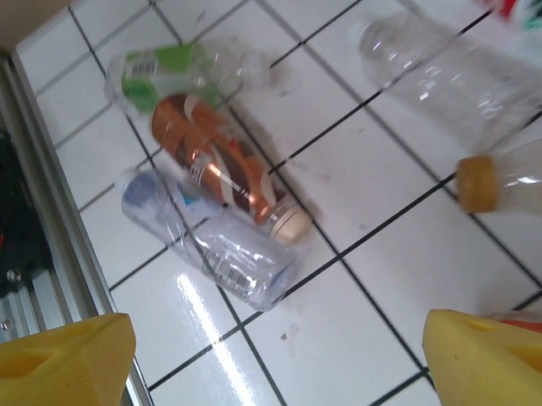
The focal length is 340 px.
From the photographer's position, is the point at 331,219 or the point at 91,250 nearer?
the point at 331,219

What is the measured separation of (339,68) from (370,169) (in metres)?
0.11

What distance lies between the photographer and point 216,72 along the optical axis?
1.047 ft

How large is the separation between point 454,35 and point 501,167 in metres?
0.15

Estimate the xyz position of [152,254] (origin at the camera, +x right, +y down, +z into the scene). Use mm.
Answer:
(-113, 46, 320)

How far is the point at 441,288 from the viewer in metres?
0.24

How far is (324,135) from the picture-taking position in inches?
12.05

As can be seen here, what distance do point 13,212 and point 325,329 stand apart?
0.35 meters

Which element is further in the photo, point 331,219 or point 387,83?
point 387,83

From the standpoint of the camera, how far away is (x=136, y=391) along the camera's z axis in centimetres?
28.2

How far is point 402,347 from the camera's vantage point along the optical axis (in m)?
0.24

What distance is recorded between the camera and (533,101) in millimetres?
264

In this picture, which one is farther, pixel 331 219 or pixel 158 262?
pixel 158 262

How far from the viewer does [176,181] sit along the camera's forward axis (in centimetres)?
33.6

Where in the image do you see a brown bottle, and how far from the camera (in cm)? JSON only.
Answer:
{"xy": [224, 165], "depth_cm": 26.7}

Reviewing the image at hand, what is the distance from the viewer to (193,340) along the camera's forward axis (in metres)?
0.28

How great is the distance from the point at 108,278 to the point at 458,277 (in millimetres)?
308

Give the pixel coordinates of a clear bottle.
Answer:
(203, 237)

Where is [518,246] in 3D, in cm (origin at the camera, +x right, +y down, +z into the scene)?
(17.9, 2.9, 23.9)
